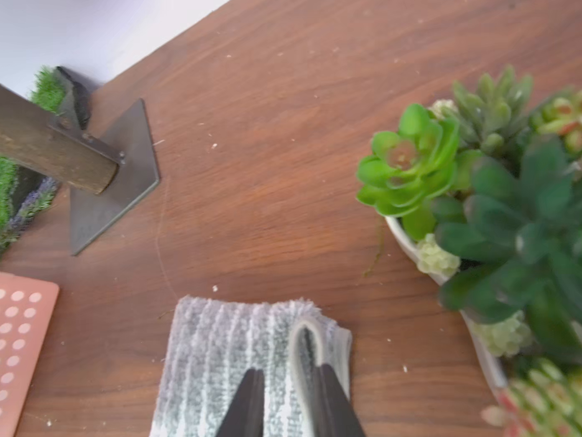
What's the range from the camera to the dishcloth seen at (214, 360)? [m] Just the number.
0.165
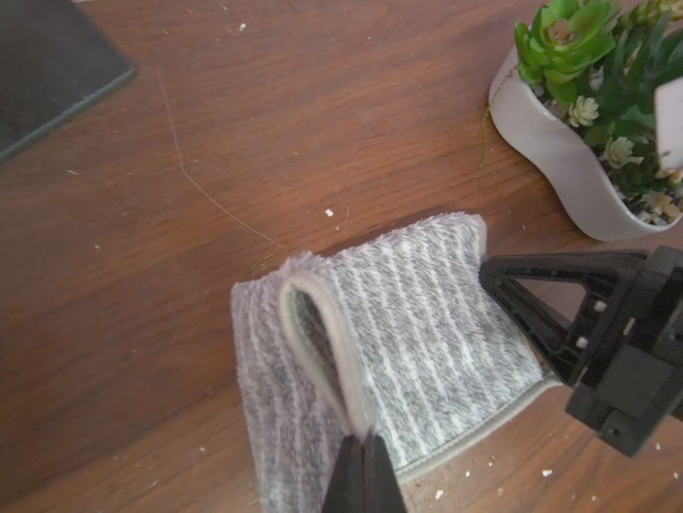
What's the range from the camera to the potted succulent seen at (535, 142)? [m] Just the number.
0.205
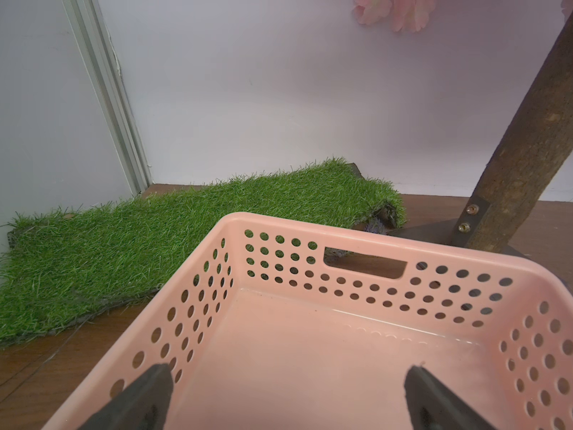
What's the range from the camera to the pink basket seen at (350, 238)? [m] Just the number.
0.214
